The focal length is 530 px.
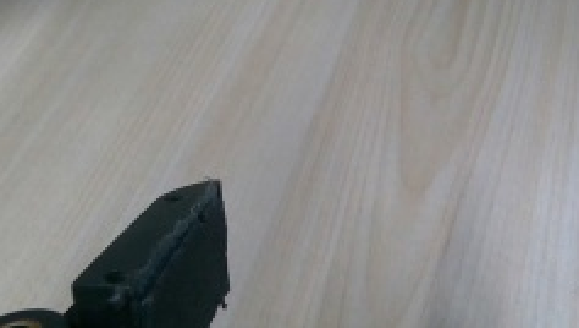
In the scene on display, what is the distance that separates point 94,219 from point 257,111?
5.8cm

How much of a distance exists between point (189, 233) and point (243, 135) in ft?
0.288

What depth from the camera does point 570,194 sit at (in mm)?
153

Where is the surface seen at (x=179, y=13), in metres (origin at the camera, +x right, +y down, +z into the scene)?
(-0.039, -0.054, 0.200)

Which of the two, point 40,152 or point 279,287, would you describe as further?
point 40,152

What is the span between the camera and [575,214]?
0.149m

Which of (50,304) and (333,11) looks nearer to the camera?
(50,304)

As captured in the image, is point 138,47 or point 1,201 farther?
point 138,47

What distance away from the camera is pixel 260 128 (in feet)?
0.563

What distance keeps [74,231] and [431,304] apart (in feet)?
0.332

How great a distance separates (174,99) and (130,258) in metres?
0.110

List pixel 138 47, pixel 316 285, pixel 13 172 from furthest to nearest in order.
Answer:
pixel 138 47 → pixel 13 172 → pixel 316 285

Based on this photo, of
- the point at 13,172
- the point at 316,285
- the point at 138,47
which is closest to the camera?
the point at 316,285

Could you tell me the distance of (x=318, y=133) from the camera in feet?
0.555

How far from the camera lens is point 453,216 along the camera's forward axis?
152mm

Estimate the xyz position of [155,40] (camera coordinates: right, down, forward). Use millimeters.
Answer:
(-46, -43, 194)

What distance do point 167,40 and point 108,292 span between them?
0.139m

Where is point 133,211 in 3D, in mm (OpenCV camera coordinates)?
(-44, 14, 159)

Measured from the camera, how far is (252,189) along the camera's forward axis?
0.526 ft

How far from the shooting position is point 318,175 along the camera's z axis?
16.2 cm

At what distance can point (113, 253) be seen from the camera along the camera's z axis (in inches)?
3.06

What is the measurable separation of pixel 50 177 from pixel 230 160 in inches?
2.07

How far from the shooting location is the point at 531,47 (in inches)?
7.25
